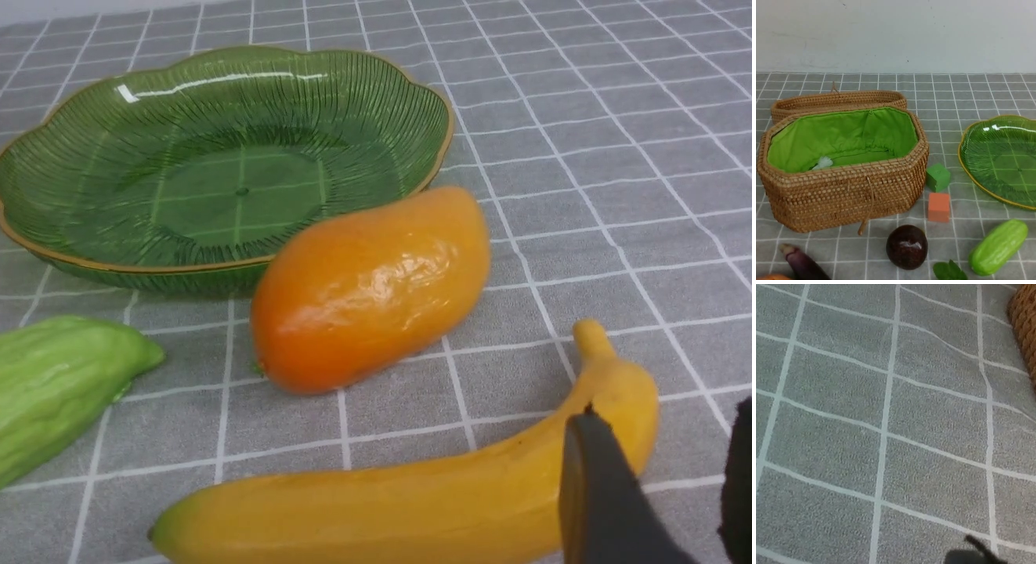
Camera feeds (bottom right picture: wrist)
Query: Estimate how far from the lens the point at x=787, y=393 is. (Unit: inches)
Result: 11.1 inches, roughly.
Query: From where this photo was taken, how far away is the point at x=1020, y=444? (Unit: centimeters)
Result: It's 32.1 centimeters away.
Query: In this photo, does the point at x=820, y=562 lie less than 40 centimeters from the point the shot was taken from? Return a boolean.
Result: True
